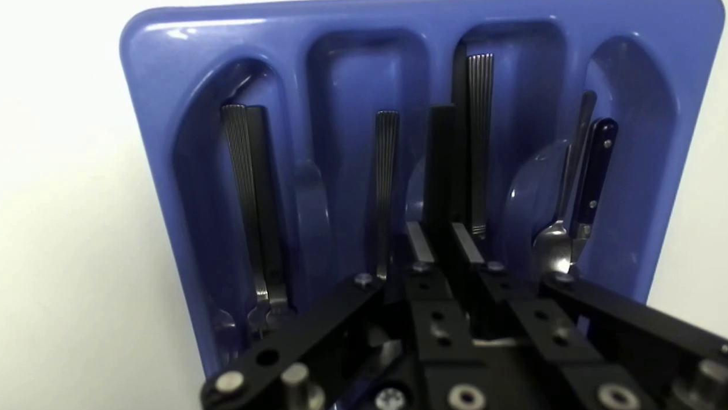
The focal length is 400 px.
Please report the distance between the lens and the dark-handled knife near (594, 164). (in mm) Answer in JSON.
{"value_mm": 261}
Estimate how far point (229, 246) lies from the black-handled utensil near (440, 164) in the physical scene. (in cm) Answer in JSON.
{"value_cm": 15.6}
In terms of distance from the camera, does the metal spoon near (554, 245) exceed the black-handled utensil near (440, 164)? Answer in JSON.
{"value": true}
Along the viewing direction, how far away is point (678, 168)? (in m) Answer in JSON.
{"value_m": 0.229}
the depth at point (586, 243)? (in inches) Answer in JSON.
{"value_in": 11.1}
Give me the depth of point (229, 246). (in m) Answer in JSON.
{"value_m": 0.252}
